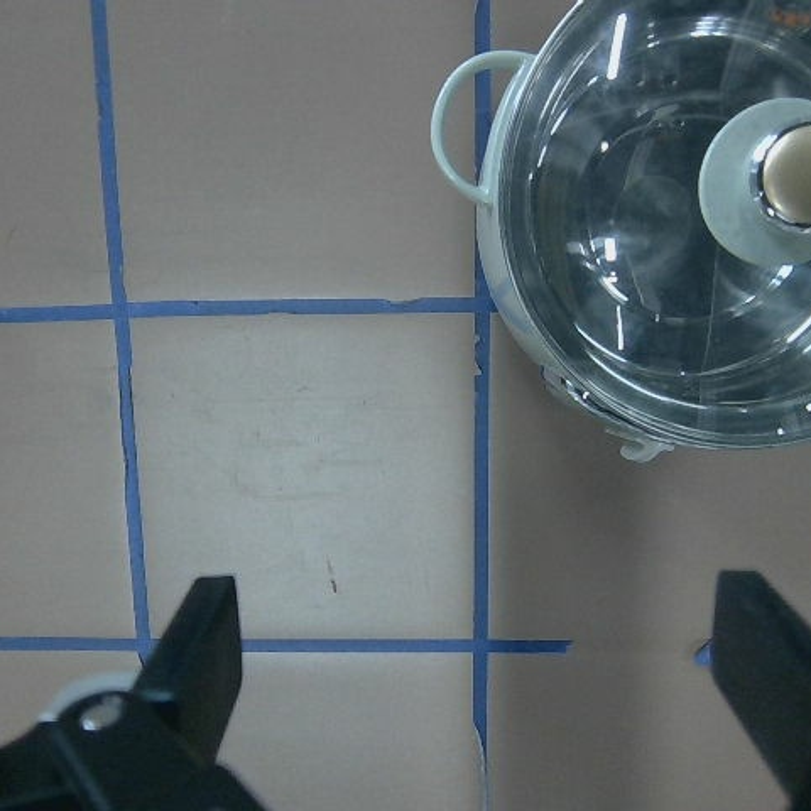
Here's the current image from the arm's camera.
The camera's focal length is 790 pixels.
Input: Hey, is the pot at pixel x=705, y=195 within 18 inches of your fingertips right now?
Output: yes
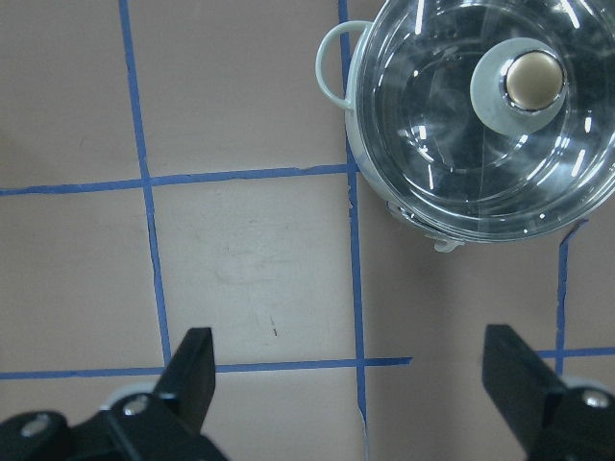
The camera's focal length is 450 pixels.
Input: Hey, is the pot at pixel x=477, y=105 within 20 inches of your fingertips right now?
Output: yes
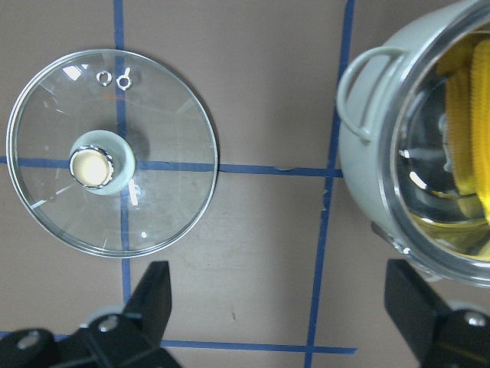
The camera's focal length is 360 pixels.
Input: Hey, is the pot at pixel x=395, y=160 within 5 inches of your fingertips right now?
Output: no
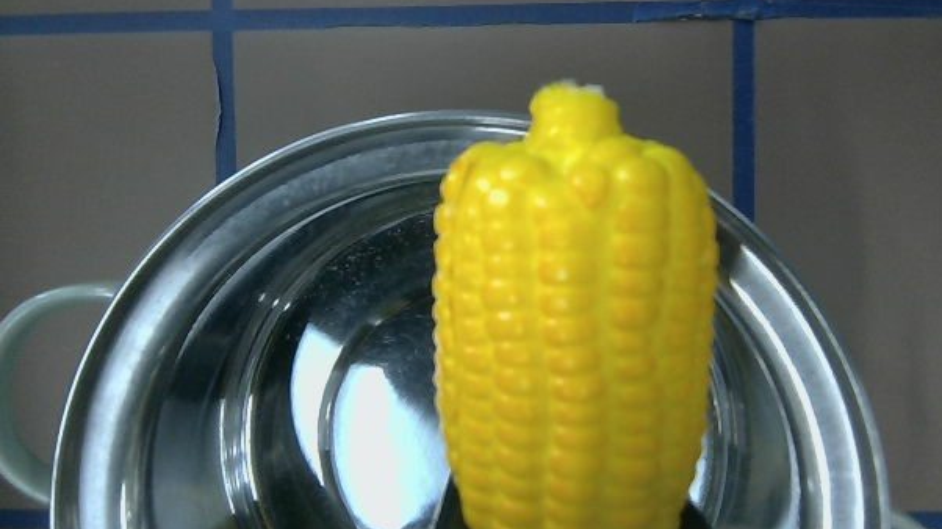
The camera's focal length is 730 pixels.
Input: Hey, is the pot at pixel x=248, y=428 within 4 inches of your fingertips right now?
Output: no
